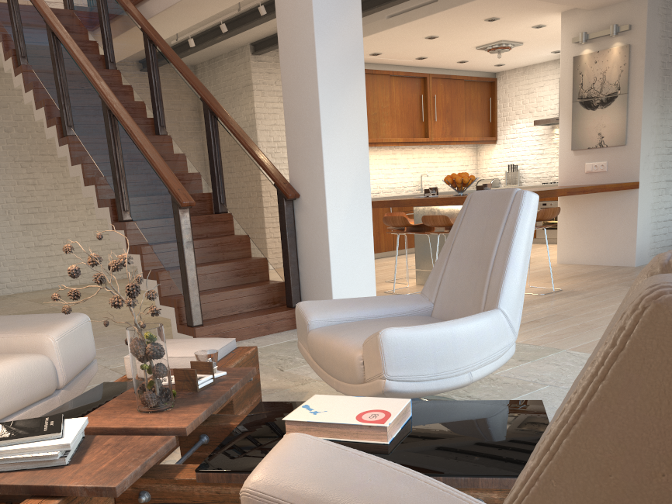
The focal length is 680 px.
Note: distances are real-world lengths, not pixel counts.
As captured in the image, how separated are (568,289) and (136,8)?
4.95 metres

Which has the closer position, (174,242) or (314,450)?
(314,450)

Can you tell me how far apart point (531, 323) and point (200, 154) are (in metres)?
3.31

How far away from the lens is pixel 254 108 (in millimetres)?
9756

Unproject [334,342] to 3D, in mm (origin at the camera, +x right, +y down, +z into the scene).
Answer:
(-5, 387, 2894)

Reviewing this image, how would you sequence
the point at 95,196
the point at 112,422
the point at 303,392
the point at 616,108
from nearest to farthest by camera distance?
the point at 112,422
the point at 303,392
the point at 95,196
the point at 616,108

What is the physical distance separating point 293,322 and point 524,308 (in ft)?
6.28

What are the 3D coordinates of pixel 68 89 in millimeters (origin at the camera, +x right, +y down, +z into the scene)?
(-2329, -1389, 6207)

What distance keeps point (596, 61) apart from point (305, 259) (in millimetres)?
4486

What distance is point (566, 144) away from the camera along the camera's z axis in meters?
8.25

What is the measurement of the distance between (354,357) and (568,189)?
4732 mm

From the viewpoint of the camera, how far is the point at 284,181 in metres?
5.41

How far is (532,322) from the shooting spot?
5035mm

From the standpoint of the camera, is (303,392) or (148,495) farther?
(303,392)

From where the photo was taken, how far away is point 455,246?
3312mm

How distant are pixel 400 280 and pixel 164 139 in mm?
2972

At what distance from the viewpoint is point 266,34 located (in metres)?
9.26

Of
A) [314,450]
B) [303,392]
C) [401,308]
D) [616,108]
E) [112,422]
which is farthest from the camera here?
[616,108]

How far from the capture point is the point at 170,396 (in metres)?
2.15

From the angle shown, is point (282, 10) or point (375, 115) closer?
point (282, 10)

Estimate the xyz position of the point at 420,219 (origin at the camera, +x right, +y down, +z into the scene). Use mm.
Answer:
(884, -325, 7283)

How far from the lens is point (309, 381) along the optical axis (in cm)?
379

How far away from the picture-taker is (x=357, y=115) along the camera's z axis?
5.28 meters
